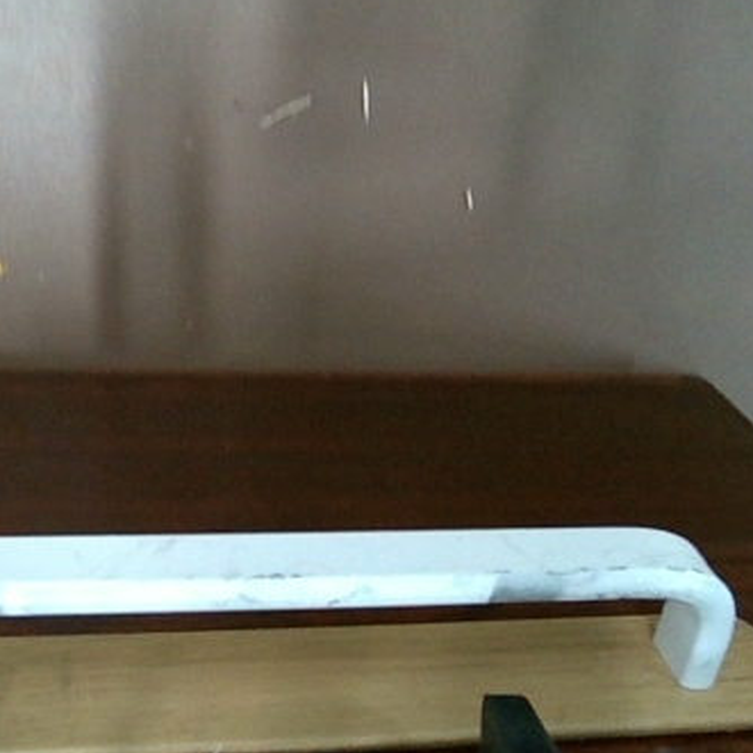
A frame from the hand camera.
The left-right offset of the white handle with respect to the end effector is 2 millimetres to the right.
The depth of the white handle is 151 millimetres.
